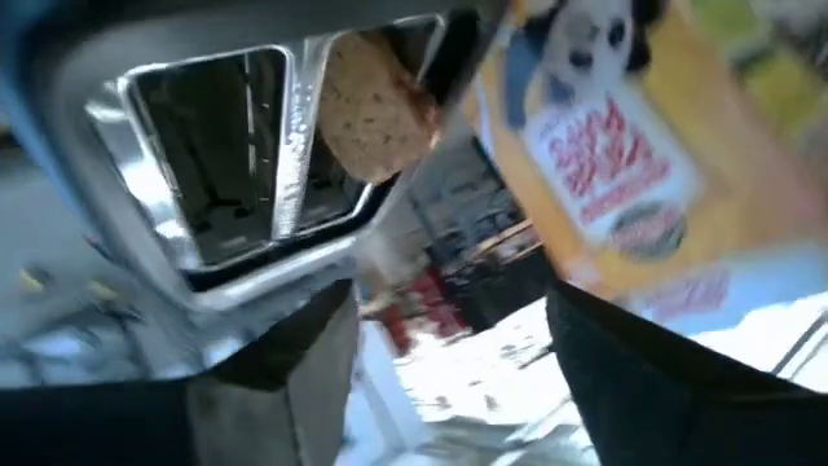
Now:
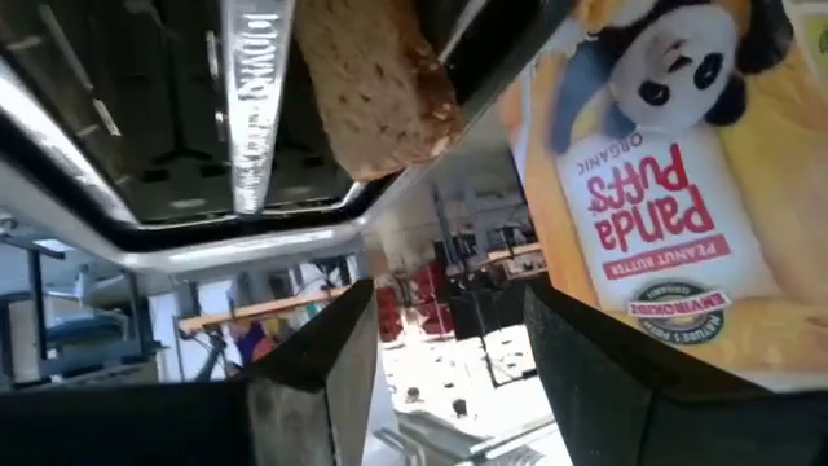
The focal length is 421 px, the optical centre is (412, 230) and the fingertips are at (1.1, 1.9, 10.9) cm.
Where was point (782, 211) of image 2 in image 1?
[699, 127]
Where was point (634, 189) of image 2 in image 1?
[589, 139]
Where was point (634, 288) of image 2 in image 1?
[610, 222]
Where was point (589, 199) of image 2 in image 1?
[554, 159]
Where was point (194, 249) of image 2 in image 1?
[246, 278]
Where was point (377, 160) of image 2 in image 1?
[388, 161]
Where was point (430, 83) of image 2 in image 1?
[419, 96]
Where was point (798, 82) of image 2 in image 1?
[680, 24]
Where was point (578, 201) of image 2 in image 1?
[546, 163]
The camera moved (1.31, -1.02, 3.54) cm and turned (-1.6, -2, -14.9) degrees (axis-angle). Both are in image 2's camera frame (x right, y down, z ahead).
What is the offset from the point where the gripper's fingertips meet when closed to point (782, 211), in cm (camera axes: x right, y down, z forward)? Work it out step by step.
Match in image 1: (699, 127)
Lens distortion: small
Corrected for the turn = (699, 127) rotated by (1.6, 2, 14.9) degrees = (742, 194)
Parallax in x = 742 - 782 = -40 px
Pixels from centre = 742 - 412 = 330 px
Depth = (focal length × move right - pixels from centre × move ahead) / parallax = (421 × 1.31 - 330 × 3.54) / (-40) = (551.51 - 1168.2) / (-40) = -616.69 / (-40) = 15.4 cm
Right of the camera ≈ 13.7 cm
Down from the camera ≈ -0.7 cm
Offset = (right, down, depth) - fingertips = (13.7, -0.7, 15.4) - (1.1, 1.9, 10.9) = (12.6, -2.6, 4.5) cm
Would closing now pinch that exact spot? no
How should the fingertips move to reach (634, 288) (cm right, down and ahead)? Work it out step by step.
Match in image 1: (610, 222)
Lens distortion: small
Corrected for the turn = (610, 222) rotated by (1.6, 2, 14.9) degrees = (625, 264)
Parallax in y = 264 - 288 = -24 px
Pixels from centre = 264 - 230 = 34 px
Depth = (focal length × move down - pixels from centre × move ahead) / parallax = (421 × (-1.02) - 34 × 3.54) / (-24) = (-429.42 - 120.36) / (-24) = -549.78 / (-24) = 22.9 cm
Right of the camera = (x - centre x) × depth / focal length = (634 - 412) × 22.9 / 421 = 12.1 cm
Down from the camera = (y - centre y) × depth / focal length = (288 - 230) × 22.9 / 421 = 3.2 cm
Offset = (right, down, depth) - fingertips = (12.1, 3.2, 22.9) - (1.1, 1.9, 10.9) = (11.0, 1.3, 12.0) cm
Would closing now pinch that exact spot? no
